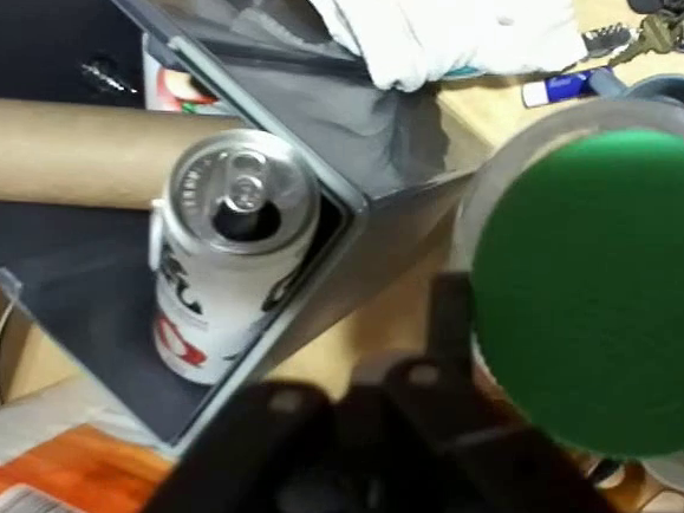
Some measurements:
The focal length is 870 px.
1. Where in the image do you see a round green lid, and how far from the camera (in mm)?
x=633, y=291, 153 mm
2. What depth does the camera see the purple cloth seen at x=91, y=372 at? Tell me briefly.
I don't see the purple cloth anywhere in the frame.
